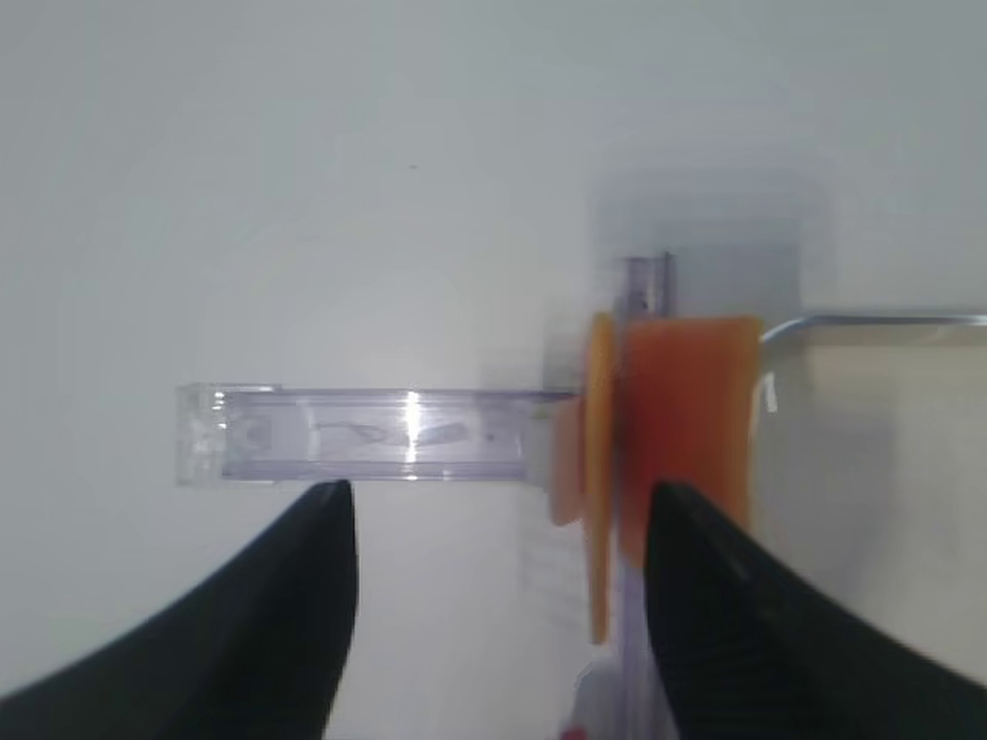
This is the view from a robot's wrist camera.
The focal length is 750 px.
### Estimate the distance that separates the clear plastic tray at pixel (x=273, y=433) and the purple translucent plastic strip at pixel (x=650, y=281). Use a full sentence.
From the clear plastic tray at pixel (x=273, y=433) to the purple translucent plastic strip at pixel (x=650, y=281) it is 15.7 cm.

